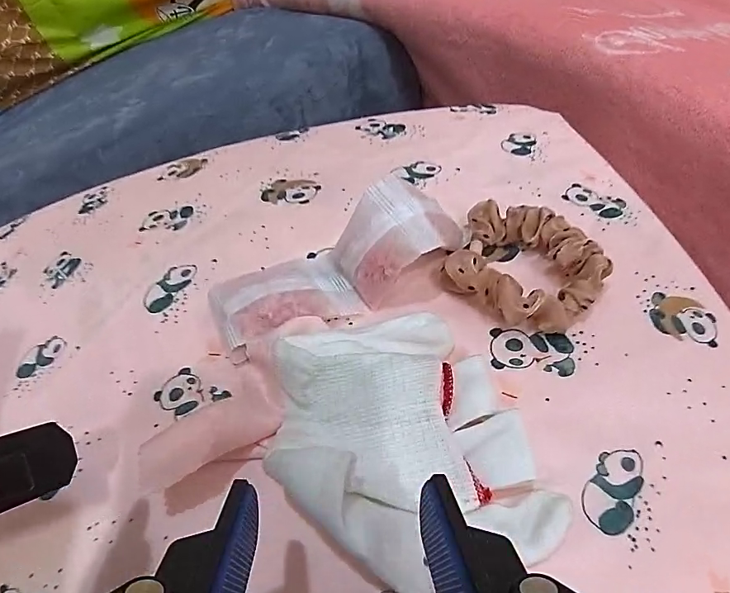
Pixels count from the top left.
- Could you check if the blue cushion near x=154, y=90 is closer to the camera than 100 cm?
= Yes
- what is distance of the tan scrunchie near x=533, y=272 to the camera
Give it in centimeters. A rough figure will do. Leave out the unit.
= 22
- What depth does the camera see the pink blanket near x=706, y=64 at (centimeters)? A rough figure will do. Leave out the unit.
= 30
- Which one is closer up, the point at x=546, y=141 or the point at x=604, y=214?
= point at x=604, y=214
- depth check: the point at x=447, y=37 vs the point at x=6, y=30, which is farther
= point at x=6, y=30
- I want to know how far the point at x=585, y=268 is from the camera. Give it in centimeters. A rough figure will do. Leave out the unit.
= 20
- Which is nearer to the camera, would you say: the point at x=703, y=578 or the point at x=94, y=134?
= point at x=703, y=578
